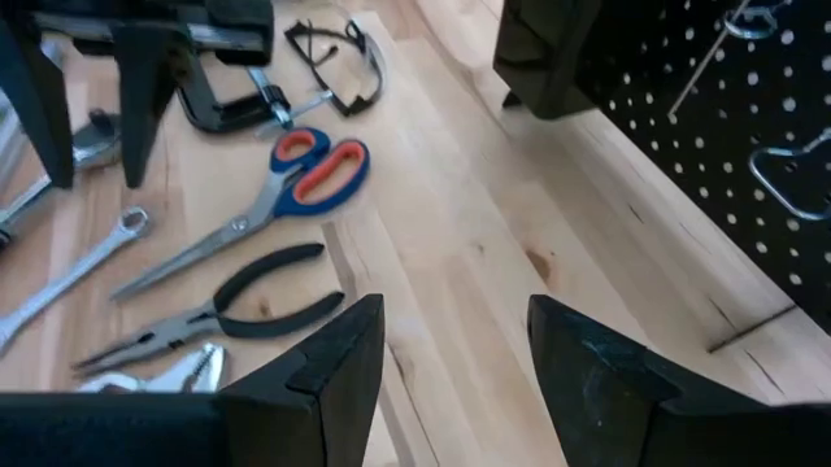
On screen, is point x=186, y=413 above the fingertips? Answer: No.
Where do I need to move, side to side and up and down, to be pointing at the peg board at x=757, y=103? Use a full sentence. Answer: The sideways and vertical offset from the gripper's axis to the peg board is 184 millimeters to the right and 44 millimeters up.
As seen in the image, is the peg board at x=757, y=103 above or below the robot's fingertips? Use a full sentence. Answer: The peg board at x=757, y=103 appears above the robot's fingertips in the image.
